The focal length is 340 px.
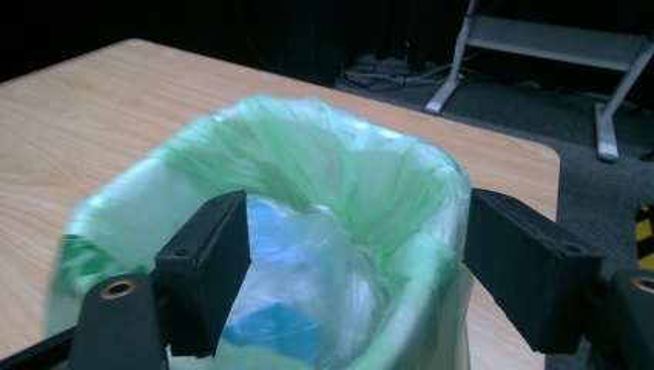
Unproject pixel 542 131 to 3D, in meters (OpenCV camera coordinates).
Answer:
(1.052, -0.258, 1.625)

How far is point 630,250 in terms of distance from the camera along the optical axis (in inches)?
44.60

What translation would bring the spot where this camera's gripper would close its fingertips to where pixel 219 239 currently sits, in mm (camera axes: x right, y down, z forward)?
(-33, 6, -37)

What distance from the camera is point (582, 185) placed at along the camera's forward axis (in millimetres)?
1356

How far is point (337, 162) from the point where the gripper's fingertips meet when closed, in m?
0.083

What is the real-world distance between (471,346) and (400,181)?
14.9 centimetres

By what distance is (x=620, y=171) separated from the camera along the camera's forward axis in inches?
55.58

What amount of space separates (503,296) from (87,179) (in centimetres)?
42.8

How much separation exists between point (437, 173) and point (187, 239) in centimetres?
12.0

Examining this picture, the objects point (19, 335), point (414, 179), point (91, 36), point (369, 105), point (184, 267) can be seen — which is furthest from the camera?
point (91, 36)

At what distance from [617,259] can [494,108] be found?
0.943m

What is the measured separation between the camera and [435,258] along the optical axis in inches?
4.27

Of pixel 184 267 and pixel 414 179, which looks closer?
pixel 184 267

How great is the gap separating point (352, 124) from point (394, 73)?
2030mm

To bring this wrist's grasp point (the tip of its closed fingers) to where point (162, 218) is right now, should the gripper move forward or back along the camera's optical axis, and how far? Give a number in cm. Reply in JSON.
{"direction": "forward", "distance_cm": 4.6}

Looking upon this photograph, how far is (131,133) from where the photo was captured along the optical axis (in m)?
0.442

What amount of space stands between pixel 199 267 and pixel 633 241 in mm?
1556

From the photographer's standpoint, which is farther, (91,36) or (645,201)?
(645,201)

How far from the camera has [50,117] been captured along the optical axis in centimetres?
46.9

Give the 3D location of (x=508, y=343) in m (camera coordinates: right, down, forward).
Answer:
(0.132, 0.115, 0.242)

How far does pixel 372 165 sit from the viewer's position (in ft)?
0.604

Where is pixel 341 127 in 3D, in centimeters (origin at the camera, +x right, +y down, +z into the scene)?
(0.8, -3.2, 18.6)

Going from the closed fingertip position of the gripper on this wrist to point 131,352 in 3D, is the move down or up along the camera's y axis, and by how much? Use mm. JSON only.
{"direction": "down", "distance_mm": 17}

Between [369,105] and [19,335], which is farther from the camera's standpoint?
[369,105]

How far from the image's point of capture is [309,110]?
18.9 cm

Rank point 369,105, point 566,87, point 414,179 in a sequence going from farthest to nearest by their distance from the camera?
point 566,87 > point 369,105 > point 414,179

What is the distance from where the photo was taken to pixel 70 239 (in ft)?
0.400
